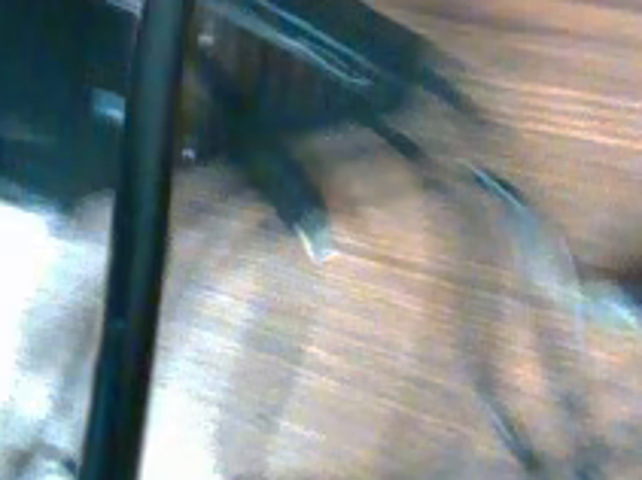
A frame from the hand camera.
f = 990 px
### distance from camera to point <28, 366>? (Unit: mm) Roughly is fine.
Point <28, 366> sits about 362 mm away.

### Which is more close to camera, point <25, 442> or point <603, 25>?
That's point <603, 25>.

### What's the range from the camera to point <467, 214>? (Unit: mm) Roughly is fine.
274 mm or so.

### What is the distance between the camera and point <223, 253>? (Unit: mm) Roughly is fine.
Approximately 310 mm.

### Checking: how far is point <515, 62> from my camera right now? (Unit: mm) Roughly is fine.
It's about 257 mm away.

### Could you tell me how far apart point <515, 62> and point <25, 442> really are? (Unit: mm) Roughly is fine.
approx 235 mm

